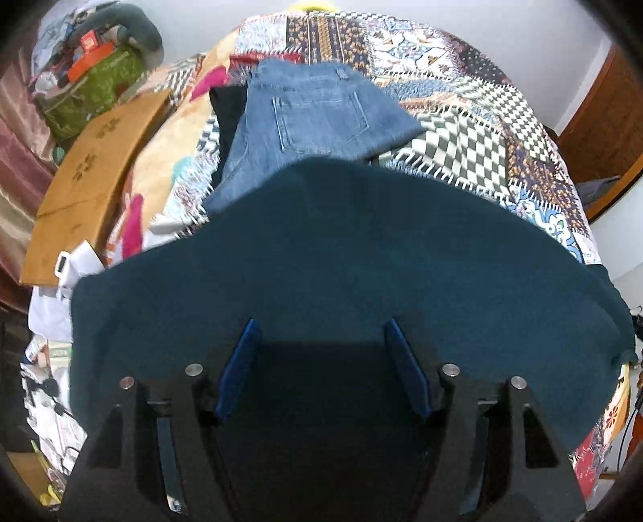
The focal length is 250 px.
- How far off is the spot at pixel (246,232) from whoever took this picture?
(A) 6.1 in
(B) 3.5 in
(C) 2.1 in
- (A) 6.1 in
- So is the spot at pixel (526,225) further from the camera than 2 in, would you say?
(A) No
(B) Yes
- (B) Yes
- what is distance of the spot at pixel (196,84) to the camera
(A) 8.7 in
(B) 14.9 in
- (B) 14.9 in
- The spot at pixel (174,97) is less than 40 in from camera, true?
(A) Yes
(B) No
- (A) Yes
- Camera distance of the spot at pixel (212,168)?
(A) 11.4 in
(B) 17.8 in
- (A) 11.4 in
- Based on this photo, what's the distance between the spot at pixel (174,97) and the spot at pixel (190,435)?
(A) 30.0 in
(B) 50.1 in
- (A) 30.0 in
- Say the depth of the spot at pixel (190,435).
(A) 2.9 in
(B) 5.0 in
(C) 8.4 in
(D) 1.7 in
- (D) 1.7 in
